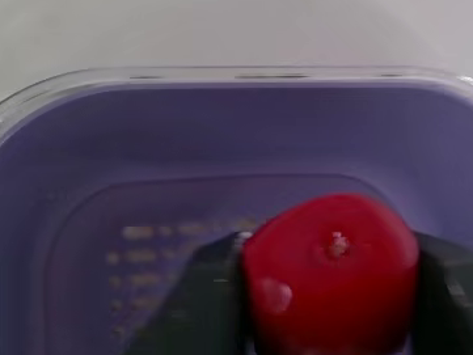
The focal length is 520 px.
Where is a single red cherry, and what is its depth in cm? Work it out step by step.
Location: (332, 282)
Edges: (249, 300), (417, 272)
Span in the image = √((417 - 249)² + (300 - 272)²) = 170 px
Physical span ≈ 2.6 cm
Depth = focal length × physical span / span in the image = 520 × 2.6 / 170 = 8.0 cm
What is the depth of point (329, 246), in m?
0.078
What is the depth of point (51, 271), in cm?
15.9
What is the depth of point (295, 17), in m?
0.215
